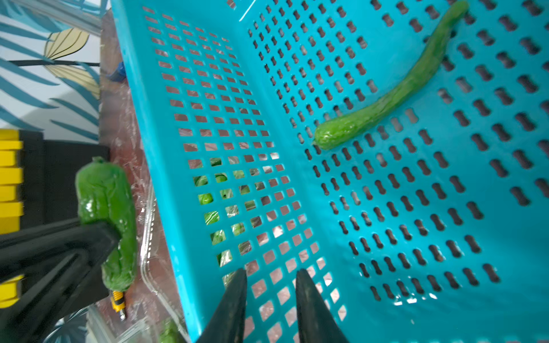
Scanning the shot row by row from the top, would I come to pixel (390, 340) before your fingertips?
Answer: No.
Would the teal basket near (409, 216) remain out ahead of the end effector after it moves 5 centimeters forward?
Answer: No
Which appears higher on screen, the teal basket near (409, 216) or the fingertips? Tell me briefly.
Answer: In the image, the teal basket near (409, 216) appears higher than the fingertips.
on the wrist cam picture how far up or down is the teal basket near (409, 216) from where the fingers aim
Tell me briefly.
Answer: About 0.6 centimeters up.
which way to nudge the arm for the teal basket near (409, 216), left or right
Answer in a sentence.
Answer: It's right for the teal basket near (409, 216).
